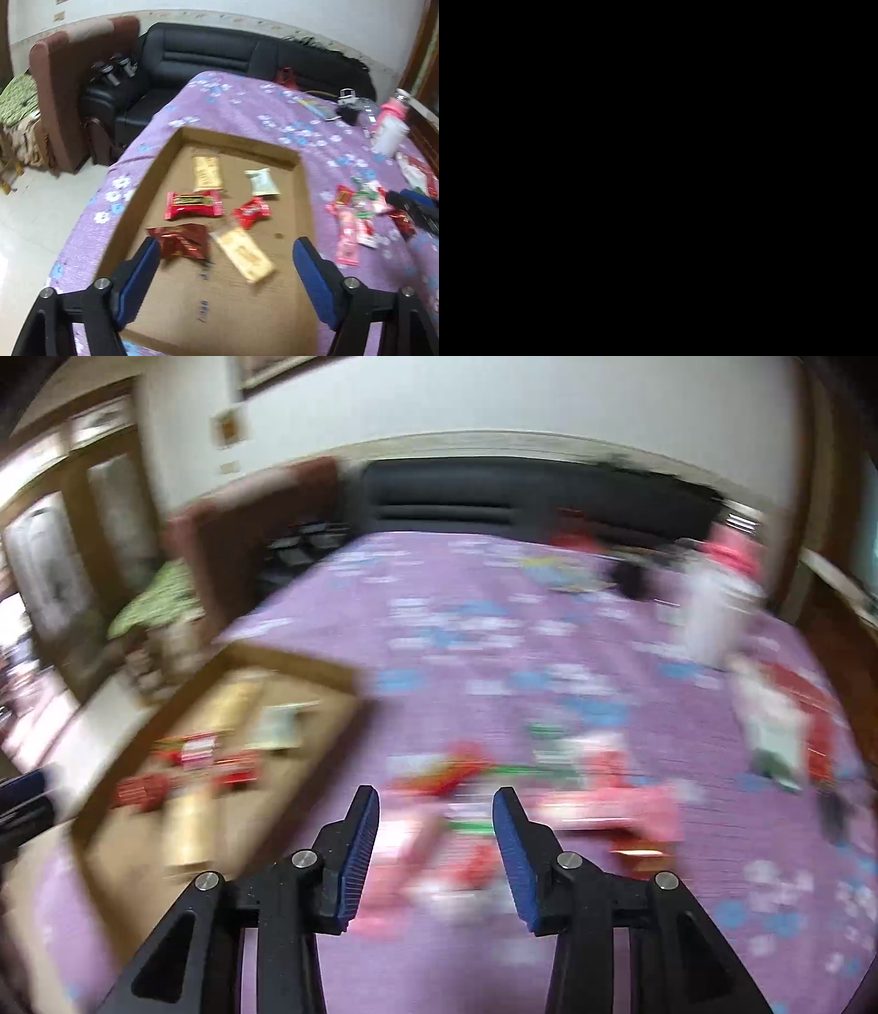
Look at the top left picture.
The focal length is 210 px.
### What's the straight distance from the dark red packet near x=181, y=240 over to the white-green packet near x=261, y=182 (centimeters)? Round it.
14 centimeters.

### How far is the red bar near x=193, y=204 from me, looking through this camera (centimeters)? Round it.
24 centimeters.

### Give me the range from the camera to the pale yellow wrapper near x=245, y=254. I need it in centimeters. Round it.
21 centimeters.

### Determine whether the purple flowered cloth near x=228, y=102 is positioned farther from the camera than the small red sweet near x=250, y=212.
Yes.

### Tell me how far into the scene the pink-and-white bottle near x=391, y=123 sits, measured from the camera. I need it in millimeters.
413 millimeters.

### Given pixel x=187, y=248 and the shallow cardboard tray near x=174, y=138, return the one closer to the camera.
Pixel x=187, y=248.

